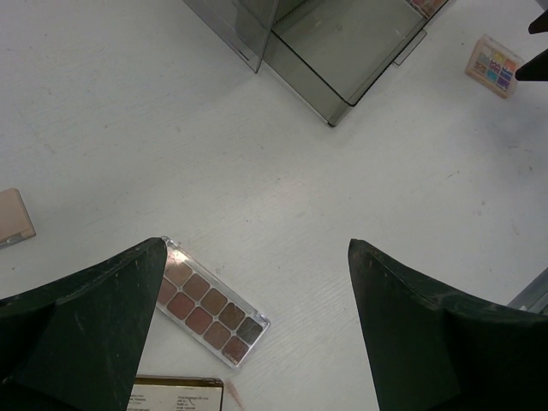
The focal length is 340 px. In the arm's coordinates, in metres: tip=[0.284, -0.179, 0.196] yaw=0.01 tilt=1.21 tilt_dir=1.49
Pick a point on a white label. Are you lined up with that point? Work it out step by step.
White label: pixel (147, 397)
Where the gripper would land, going straight down: (218, 283)
Gap right in the picture ~ -0.053 m
Gap up in the picture ~ -0.093 m
Picture right, in the arm's axes = (cos(yaw), sin(yaw)) = (cos(0.01), sin(0.01)) = (1.000, 0.010)
Picture up, in the arm's axes = (-sin(yaw), cos(yaw)) = (-0.010, 1.000)
Move = gap right * picture right + gap up * picture up = -0.053 * (1.000, 0.010) + (-0.093) * (-0.010, 1.000) = (-0.052, -0.094) m
Goal = tip + move = (0.284, -0.179) + (-0.052, -0.094) = (0.232, -0.273) m
Length of the move = sqrt((-0.052)**2 + (-0.094)**2) = 0.107 m
Lined up (within 0.02 m)? 0.107 >= 0.02, so no
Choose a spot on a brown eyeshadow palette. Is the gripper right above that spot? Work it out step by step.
Brown eyeshadow palette: pixel (194, 299)
Where the gripper would land, going straight down: (218, 283)
Gap right in the picture ~ -0.020 m
Gap up in the picture ~ -0.015 m
Picture right, in the arm's axes = (cos(yaw), sin(yaw)) = (cos(0.01), sin(0.01)) = (1.000, 0.010)
Picture up, in the arm's axes = (-sin(yaw), cos(yaw)) = (-0.010, 1.000)
Move = gap right * picture right + gap up * picture up = -0.020 * (1.000, 0.010) + (-0.015) * (-0.010, 1.000) = (-0.020, -0.015) m
Goal = tip + move = (0.284, -0.179) + (-0.020, -0.015) = (0.264, -0.194) m
Length of the move = sqrt((-0.020)**2 + (-0.015)**2) = 0.025 m
Lined up (within 0.02 m)? 0.025 >= 0.02, so no
